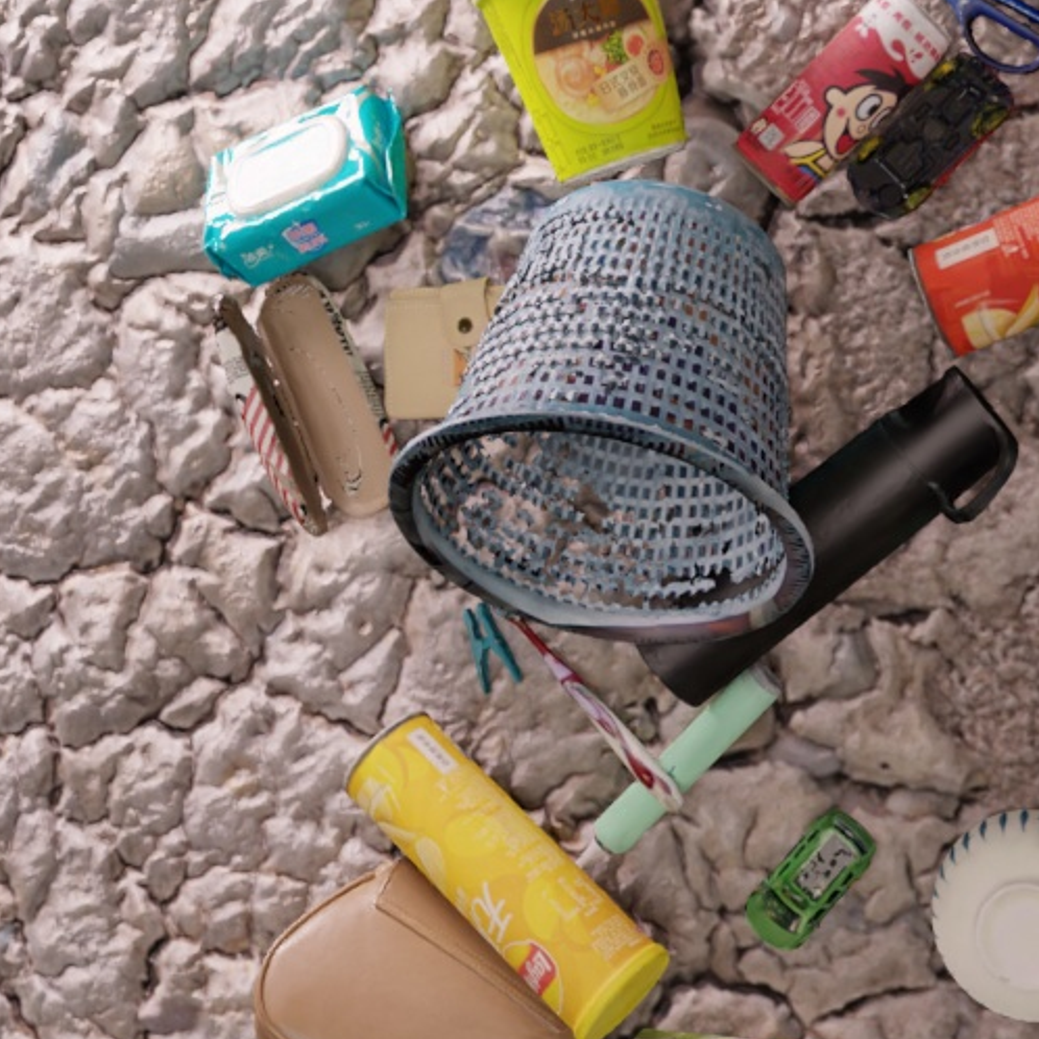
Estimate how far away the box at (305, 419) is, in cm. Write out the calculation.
Opposite edges: (275, 280), (357, 519)
Actual span across the line of sight: about 15.6 cm
Span in the image = sqrt((357 - 275)^2 + (519 - 280)^2) = 253 px
Focal length: about 1910 px
Distance = focal length * actual span / span in the image = 1910 * 15.6 / 253 = 117.8 cm
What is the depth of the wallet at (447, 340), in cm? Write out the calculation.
Opposite edges: (440, 285), (438, 419)
Actual span across the line of sight: about 8.3 cm
Span in the image = sqrt((440 - 438)^2 + (419 - 285)^2) = 134 px
Distance = focal length * actual span / span in the image = 1910 * 8.3 / 134 = 118.3 cm
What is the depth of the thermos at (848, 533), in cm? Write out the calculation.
Opposite edges: (643, 661), (1000, 417)
Actual span across the line of sight: about 24.7 cm
Span in the image = sqrt((1000 - 643)^2 + (661 - 417)^2) = 432 px
Distance = focal length * actual span / span in the image = 1910 * 24.7 / 432 = 109.2 cm
